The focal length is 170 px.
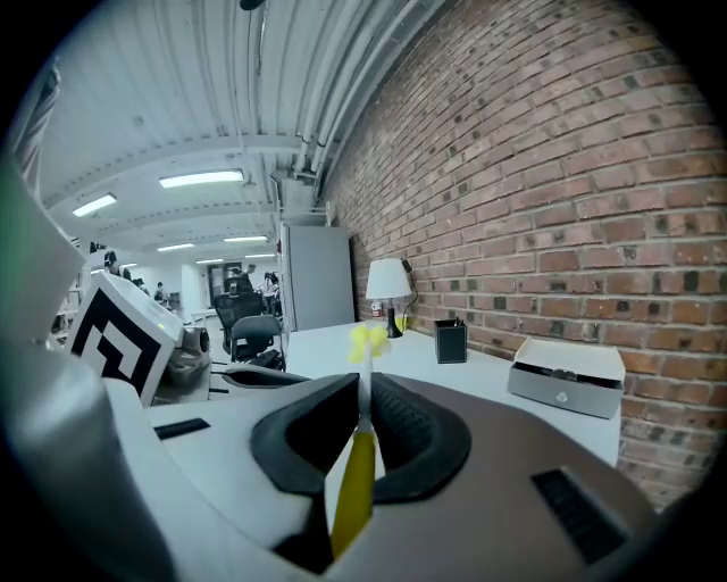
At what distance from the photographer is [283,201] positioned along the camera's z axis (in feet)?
8.599

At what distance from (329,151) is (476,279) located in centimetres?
223.5

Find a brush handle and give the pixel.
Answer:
(353,489)

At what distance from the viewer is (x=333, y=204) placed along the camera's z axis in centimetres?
196.7

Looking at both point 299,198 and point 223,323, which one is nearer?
point 223,323

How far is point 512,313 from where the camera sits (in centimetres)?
42.3

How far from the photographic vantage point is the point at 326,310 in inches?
52.55

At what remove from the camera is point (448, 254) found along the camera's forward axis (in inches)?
24.89

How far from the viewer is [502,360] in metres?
0.416

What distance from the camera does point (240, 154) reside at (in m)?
1.627

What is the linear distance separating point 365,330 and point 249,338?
1.768m

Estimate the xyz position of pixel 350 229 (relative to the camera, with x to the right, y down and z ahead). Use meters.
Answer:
(-0.149, -0.552, 1.525)

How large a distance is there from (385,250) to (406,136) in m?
0.659

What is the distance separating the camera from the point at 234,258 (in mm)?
3511

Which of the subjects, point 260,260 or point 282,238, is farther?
point 260,260

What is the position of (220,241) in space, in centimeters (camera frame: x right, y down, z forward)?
(-352.5, -115.3, 335.1)

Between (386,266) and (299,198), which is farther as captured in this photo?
(299,198)

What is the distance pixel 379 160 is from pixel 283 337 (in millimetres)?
1557
